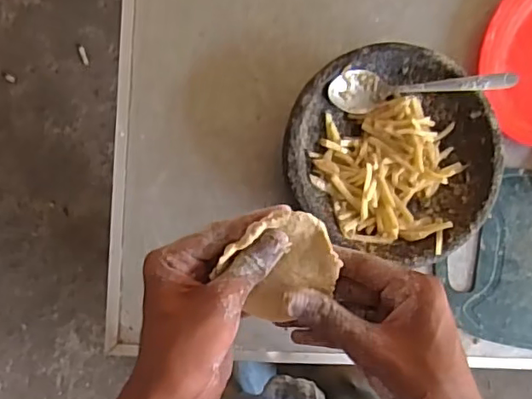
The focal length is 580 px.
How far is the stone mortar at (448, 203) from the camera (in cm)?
55.3
